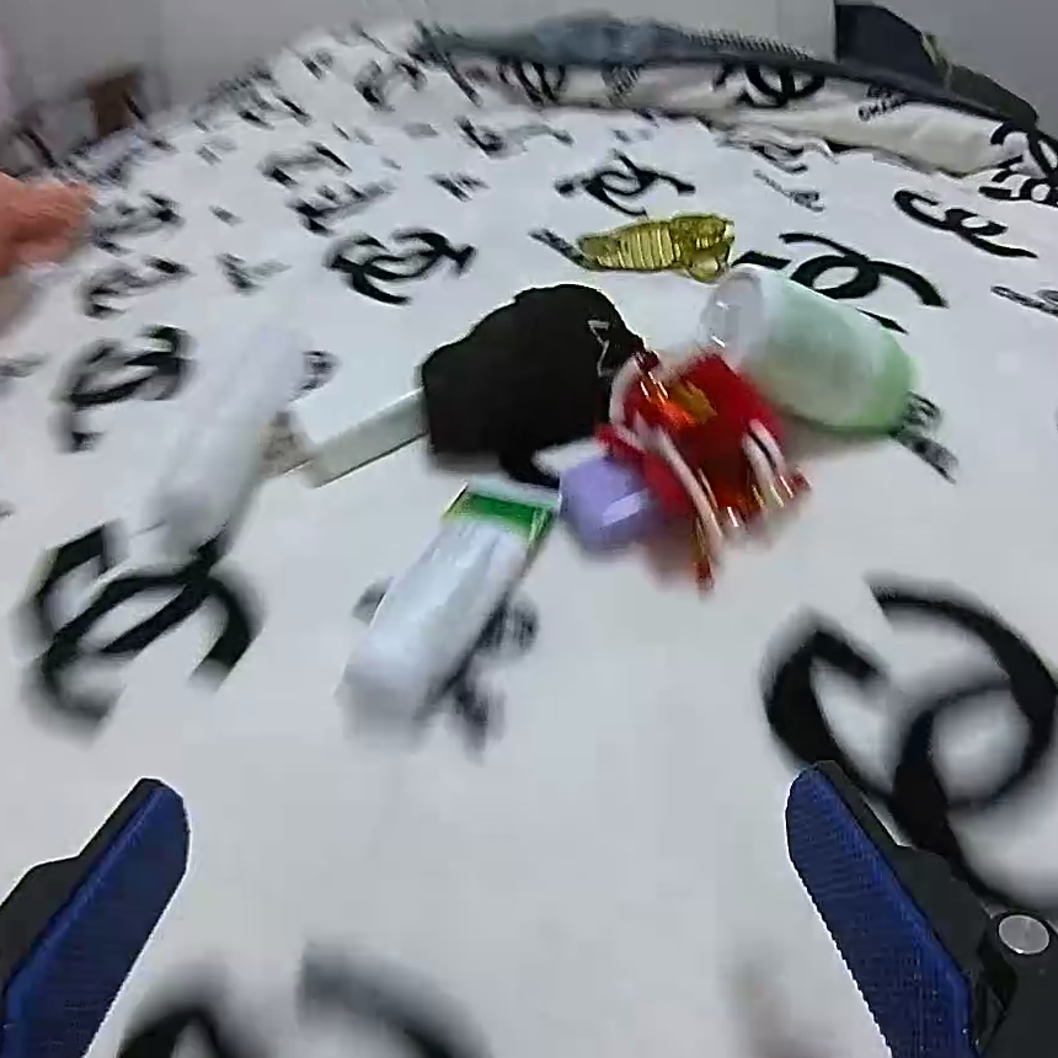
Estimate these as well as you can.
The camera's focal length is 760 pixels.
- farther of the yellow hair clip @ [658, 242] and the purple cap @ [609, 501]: the yellow hair clip
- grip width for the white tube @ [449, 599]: 3.1 centimetres
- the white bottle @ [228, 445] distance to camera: 27.3 centimetres
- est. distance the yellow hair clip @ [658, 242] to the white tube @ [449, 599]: 26.5 centimetres
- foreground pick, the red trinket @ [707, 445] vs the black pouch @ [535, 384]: the red trinket
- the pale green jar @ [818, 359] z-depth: 23.2 centimetres
